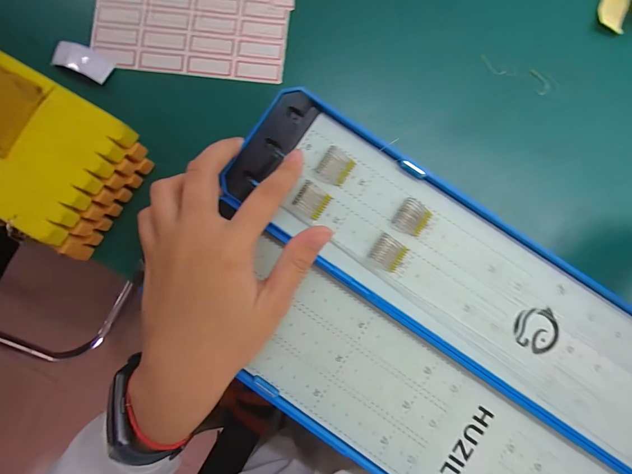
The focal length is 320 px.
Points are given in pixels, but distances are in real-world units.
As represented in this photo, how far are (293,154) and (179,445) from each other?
0.19m

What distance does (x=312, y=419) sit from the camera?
20.0cm

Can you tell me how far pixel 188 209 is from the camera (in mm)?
174

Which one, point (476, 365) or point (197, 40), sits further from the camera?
point (197, 40)

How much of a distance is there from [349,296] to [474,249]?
8.8cm

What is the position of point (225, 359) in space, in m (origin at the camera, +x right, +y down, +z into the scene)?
(-0.049, 0.067, 0.173)

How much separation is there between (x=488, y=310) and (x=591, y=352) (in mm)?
71

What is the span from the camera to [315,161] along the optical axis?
215 millimetres

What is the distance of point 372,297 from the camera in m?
0.20

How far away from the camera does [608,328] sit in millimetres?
206

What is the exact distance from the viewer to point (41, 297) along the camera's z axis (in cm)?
77.6

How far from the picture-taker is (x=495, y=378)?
0.670 ft

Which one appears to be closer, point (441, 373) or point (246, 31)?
point (441, 373)

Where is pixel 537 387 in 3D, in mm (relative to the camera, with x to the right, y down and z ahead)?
(141, 96, 204)

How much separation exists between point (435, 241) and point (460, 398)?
0.10 m

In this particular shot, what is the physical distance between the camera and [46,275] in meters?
0.78

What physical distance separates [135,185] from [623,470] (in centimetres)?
35.6

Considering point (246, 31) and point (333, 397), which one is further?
point (246, 31)

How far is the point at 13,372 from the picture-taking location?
31.53 inches

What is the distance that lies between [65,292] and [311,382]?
3.107 feet

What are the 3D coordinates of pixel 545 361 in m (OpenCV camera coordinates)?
(0.148, 0.080, 0.205)
